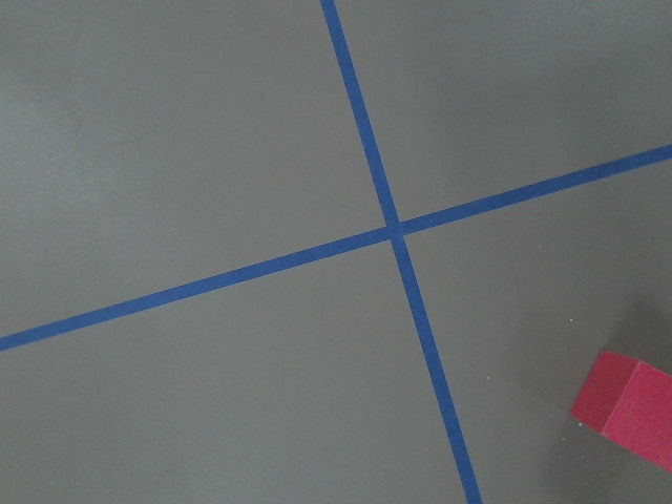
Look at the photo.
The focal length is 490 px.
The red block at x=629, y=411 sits 29.1 centimetres from the camera.
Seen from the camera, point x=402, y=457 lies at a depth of 34.7 centimetres.
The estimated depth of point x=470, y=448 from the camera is 34.4 centimetres.
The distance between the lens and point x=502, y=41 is 36.0 centimetres.
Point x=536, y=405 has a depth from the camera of 34.3 centimetres.
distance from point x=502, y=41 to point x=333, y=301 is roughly 22.9 centimetres
